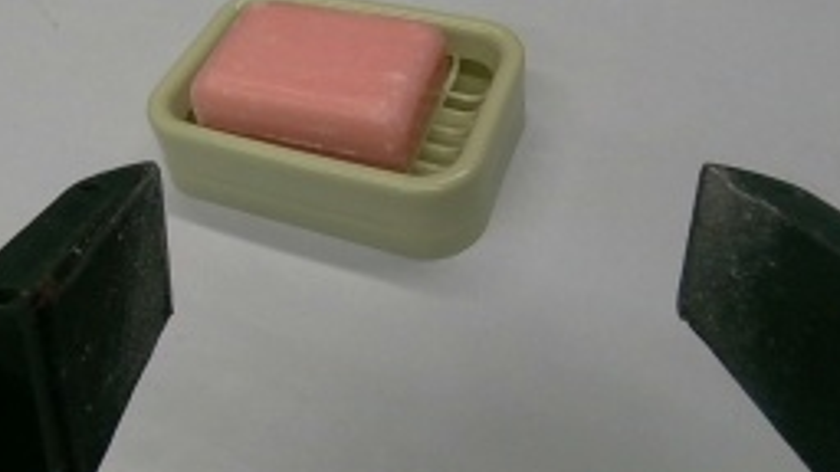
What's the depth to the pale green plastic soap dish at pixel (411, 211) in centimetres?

21.8 cm.

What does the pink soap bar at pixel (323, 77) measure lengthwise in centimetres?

7.7 cm.

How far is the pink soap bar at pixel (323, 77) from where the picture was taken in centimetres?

23.1 cm.

